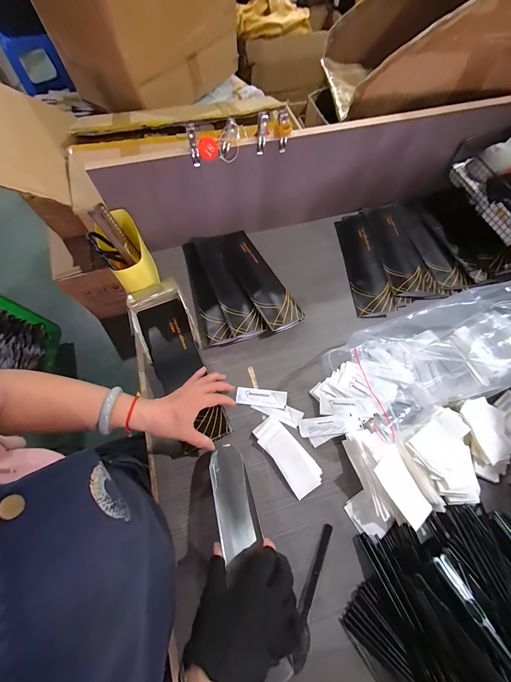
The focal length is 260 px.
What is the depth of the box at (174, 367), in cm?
47.4
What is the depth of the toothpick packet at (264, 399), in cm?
47.3
